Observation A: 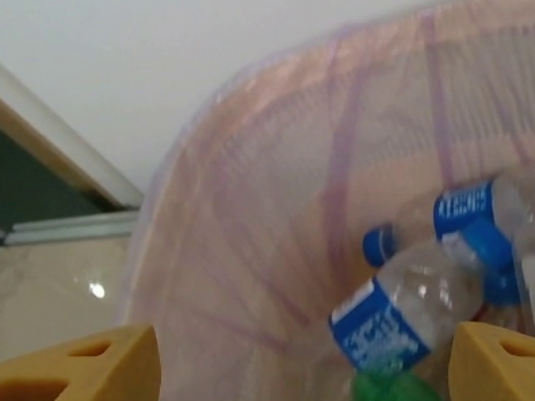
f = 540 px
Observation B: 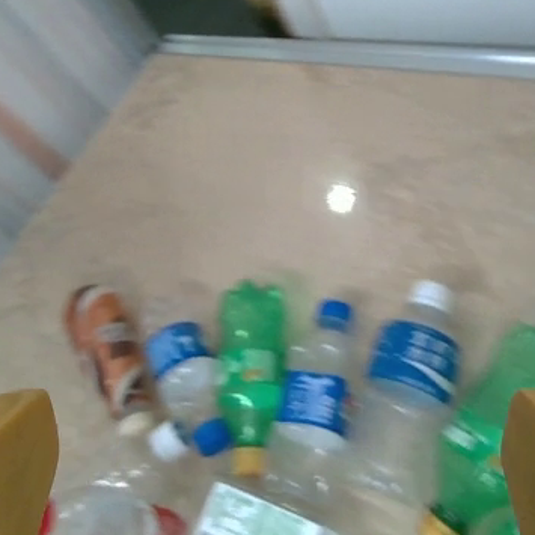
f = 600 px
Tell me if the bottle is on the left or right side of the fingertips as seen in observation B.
right
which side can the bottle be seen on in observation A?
right
